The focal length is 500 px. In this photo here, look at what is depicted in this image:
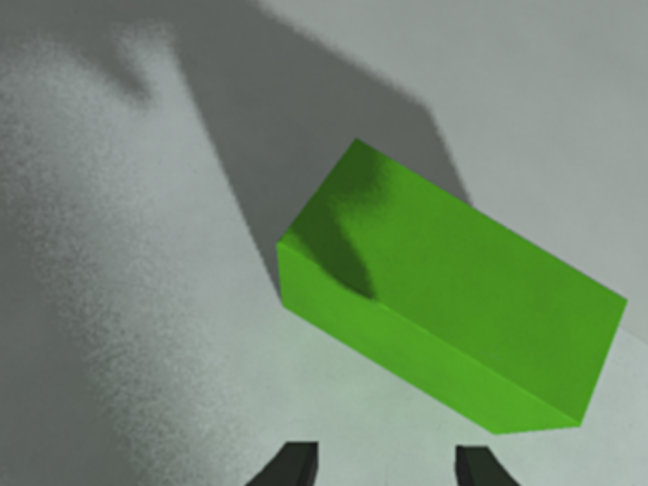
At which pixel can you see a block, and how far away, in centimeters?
(447, 297), 14.8 centimeters

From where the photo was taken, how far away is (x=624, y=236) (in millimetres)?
239

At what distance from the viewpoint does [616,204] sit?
247 millimetres

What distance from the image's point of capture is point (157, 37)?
0.27 metres

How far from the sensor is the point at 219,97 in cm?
25.7

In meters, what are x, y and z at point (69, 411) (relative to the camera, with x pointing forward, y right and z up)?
(0.198, -0.093, -0.063)

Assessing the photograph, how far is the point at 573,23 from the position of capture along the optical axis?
29.5 cm

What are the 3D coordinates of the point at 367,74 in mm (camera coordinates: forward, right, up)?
(269, 25, 88)

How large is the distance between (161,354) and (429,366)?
0.354 feet

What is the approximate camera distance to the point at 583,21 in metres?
0.30

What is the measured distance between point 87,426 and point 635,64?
33.9cm

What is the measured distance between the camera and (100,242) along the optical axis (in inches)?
8.86

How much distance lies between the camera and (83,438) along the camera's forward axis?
0.20m
